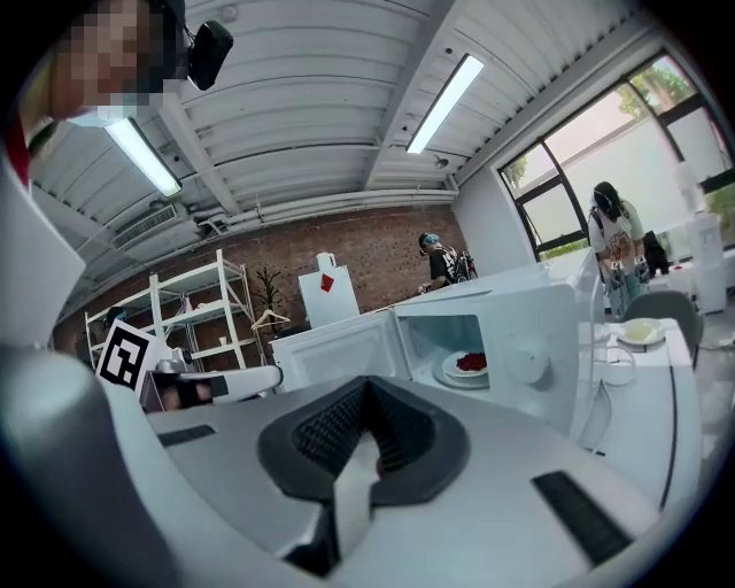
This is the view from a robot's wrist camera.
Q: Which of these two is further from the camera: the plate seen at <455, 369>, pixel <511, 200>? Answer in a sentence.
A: The farther one is pixel <511, 200>.
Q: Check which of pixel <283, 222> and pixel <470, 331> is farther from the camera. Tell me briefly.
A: Probably pixel <283, 222>.
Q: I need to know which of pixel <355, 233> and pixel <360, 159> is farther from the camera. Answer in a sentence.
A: Pixel <355, 233> is deeper.
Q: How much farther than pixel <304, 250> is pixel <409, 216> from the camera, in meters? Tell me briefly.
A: 0.43 meters, approximately.
